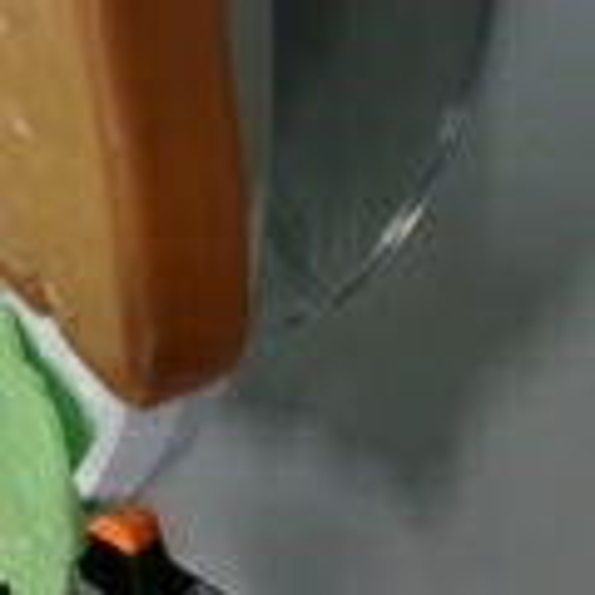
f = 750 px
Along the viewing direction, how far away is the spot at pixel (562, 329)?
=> Roughly 17.3 cm.
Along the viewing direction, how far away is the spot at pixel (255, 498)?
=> Roughly 28.2 cm.
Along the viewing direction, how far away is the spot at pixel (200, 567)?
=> Roughly 32.6 cm.
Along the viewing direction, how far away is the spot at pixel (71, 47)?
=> Roughly 6.7 cm.
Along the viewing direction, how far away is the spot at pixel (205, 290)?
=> Roughly 7.4 cm.
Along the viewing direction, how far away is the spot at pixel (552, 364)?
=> Roughly 17.8 cm.
